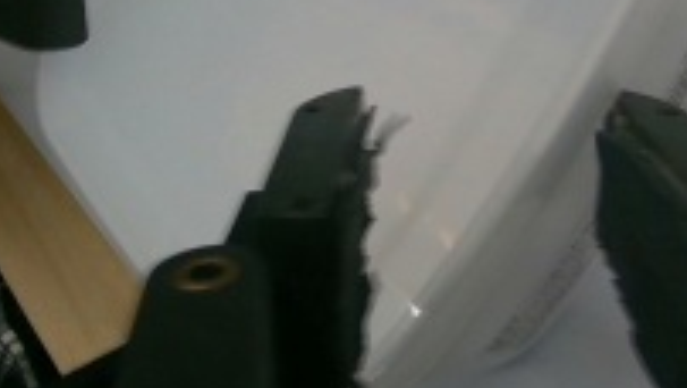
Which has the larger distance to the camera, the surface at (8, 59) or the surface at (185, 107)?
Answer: The surface at (8, 59).
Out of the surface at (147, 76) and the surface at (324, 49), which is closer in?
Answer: The surface at (324, 49).
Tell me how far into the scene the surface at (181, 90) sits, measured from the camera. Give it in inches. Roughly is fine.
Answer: 6 inches.
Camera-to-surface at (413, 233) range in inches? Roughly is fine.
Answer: 4 inches.
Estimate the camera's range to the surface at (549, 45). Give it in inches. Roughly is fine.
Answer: 4 inches.
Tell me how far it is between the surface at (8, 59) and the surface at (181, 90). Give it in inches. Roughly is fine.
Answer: 7 inches.
